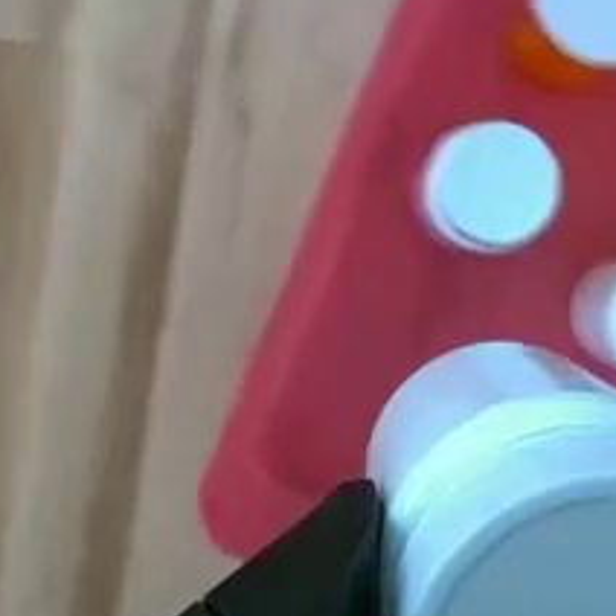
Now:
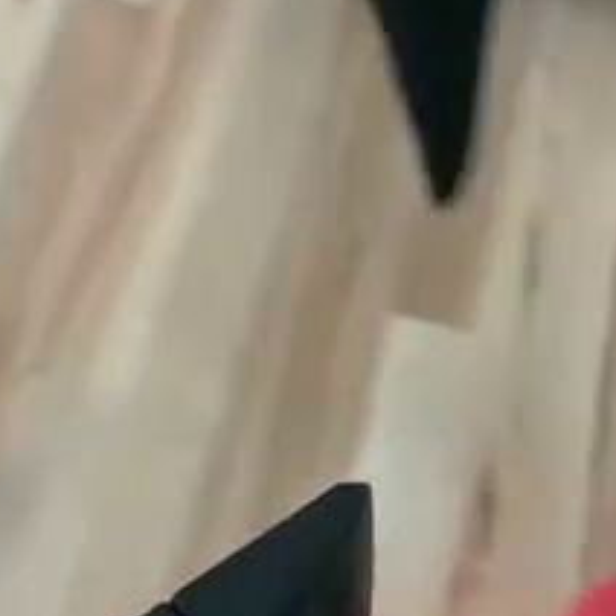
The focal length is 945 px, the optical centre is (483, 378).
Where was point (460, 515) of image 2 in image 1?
out of view
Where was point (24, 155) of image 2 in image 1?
out of view
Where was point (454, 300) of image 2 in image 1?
out of view
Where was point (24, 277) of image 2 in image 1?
out of view
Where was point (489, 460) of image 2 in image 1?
out of view
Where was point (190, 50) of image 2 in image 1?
out of view
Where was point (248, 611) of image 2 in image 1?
on the gripper
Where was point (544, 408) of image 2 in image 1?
out of view
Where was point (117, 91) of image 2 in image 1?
out of view
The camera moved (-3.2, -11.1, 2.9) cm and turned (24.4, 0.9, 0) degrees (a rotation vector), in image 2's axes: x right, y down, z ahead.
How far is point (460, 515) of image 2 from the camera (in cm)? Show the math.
Same point in image 1: out of view, so can't triangulate
Estimated depth ≈ 35.7 cm
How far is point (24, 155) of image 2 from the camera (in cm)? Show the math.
Same point in image 1: out of view, so can't triangulate
Estimated depth ≈ 37.1 cm
